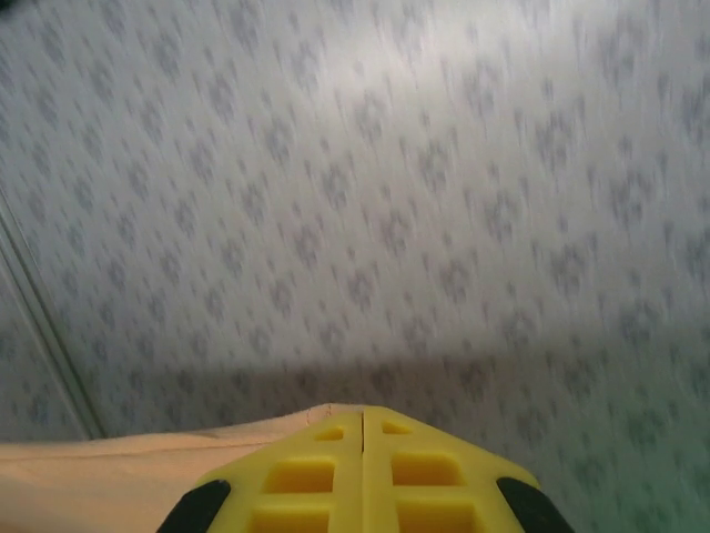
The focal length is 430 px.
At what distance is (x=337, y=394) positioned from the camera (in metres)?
0.604

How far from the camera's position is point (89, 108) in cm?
58.5

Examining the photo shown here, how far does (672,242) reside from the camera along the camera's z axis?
401mm

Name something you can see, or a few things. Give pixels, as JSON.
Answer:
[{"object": "cloth", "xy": [123, 478]}]

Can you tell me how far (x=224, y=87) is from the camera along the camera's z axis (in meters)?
0.507

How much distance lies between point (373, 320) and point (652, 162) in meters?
0.333

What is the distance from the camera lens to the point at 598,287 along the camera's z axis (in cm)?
43.7

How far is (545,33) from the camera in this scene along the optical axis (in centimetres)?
38.2

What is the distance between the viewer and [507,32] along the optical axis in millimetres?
392

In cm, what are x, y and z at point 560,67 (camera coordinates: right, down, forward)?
(18.4, -18.0, 38.7)

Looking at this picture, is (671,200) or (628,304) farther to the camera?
(628,304)

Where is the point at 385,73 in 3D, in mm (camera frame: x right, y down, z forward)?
(30, -197, 441)

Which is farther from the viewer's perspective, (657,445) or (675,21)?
(657,445)

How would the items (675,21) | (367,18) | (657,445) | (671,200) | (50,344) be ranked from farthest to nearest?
(50,344)
(657,445)
(367,18)
(671,200)
(675,21)

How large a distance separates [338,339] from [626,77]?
0.416 meters

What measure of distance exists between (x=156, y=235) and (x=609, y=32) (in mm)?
585

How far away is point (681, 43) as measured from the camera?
35.2 centimetres

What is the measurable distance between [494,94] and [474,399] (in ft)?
1.142
